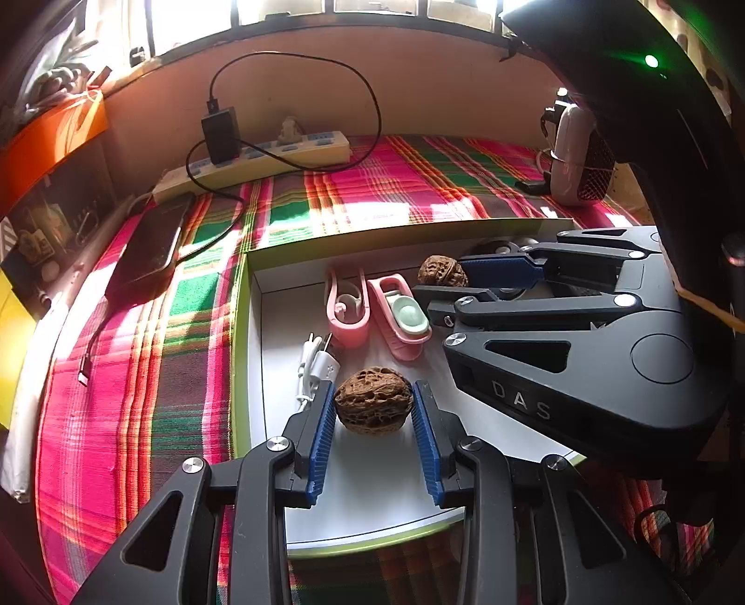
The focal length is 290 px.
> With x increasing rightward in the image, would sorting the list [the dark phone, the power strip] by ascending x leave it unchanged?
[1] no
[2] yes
2
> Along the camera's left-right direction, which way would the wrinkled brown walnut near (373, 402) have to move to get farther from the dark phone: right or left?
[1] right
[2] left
1
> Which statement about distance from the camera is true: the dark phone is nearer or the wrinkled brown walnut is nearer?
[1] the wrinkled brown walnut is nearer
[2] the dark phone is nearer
1
